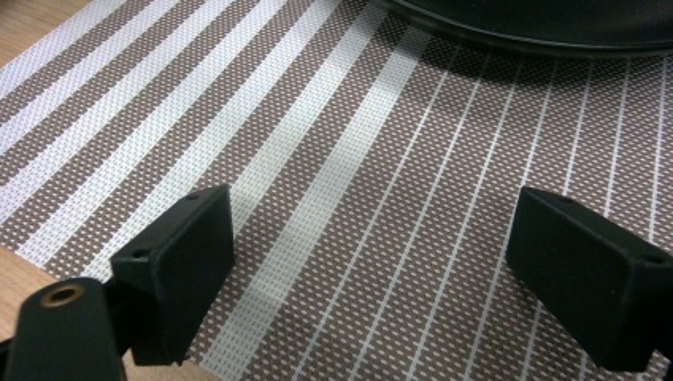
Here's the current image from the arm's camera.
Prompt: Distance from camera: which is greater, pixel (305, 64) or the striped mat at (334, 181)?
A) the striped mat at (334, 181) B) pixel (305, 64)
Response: B

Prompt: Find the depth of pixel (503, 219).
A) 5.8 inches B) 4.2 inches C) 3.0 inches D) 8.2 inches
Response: B

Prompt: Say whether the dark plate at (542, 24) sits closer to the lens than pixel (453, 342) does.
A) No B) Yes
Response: A

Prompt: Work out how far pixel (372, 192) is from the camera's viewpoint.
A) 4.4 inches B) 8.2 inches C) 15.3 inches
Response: A

